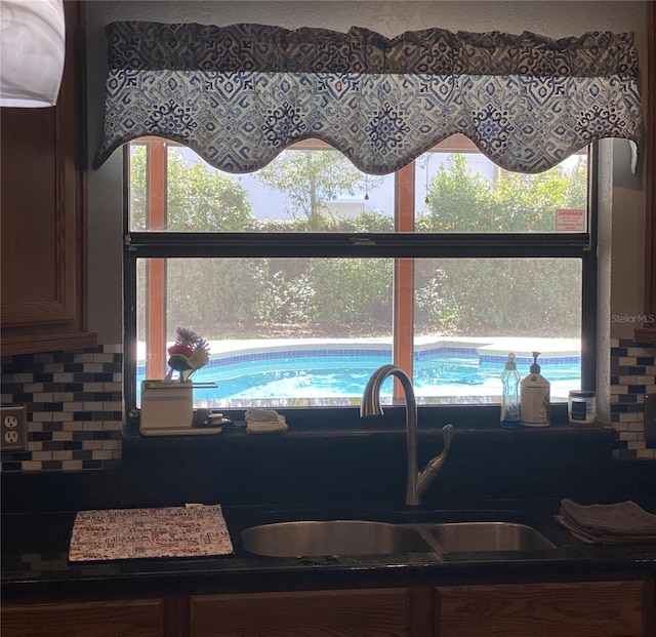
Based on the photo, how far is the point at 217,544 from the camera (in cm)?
214

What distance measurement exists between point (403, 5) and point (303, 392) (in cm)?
115

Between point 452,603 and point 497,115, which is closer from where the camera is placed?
point 452,603

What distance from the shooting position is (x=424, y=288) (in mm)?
2684

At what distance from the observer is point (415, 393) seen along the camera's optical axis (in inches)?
107

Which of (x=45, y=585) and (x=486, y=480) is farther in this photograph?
(x=486, y=480)

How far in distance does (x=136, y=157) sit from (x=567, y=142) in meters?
1.22

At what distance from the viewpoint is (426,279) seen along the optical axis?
269cm

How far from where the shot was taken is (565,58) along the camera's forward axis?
254 centimetres

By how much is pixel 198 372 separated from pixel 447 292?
2.55ft

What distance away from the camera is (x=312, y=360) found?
105 inches

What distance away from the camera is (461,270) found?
2699mm

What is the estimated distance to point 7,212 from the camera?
2014mm

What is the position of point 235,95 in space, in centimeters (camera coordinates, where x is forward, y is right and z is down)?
(245, -25, -61)

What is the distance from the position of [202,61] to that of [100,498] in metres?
1.22

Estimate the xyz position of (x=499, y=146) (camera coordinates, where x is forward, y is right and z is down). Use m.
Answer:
(2.51, 0.48, -0.48)

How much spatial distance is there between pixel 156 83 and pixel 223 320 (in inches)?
27.2

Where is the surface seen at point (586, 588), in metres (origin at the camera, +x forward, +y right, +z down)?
(2.09, 0.60, 0.63)

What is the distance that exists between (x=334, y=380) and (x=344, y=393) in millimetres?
51

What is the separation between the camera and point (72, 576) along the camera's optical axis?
194 cm
